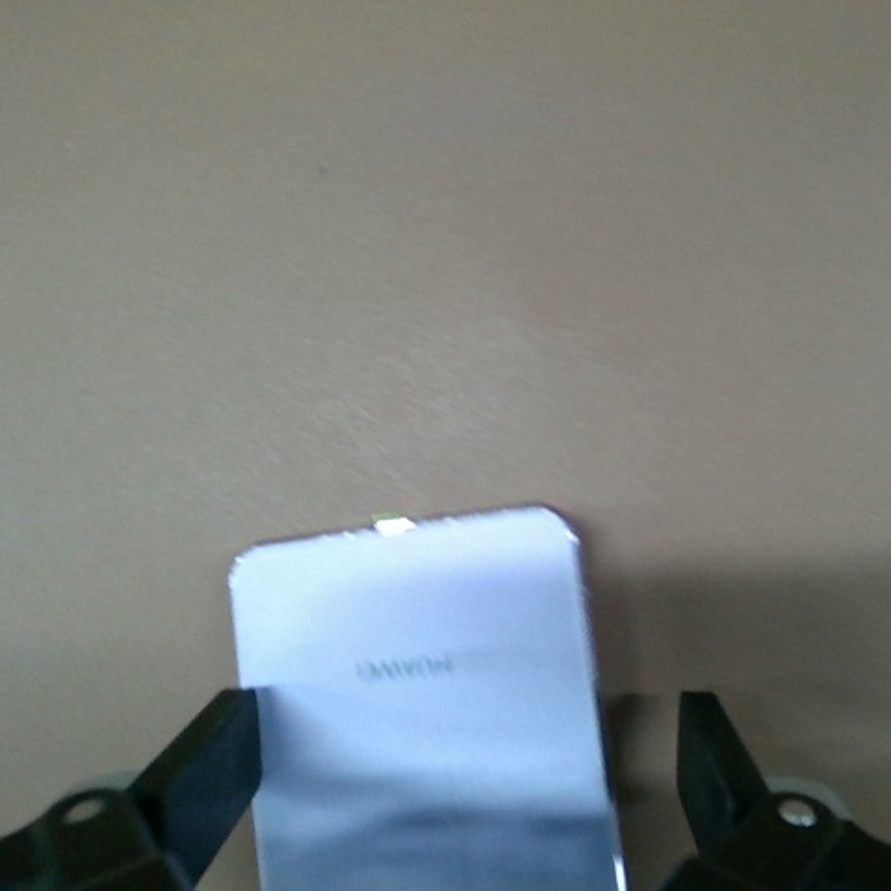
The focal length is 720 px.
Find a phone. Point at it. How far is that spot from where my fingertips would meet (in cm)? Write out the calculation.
Where the fingertips would meet: at (475, 710), depth ≈ 16.4 cm
Phone: at (416, 658), depth ≈ 14.7 cm
Ahead = object depth − fingertip depth = 14.7 − 16.4 = -1.7 cm
Right of the fingertips ≈ -1.1 cm
Down from the fingertips ≈ -1.7 cm
Distance = √(ahead² + right² + down²) = √((-1.7)² + (-1.1)² + (-1.7)²) = 2.6 cm
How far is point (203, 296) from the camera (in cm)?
17.4
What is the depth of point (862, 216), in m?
0.160
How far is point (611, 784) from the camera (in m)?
0.151
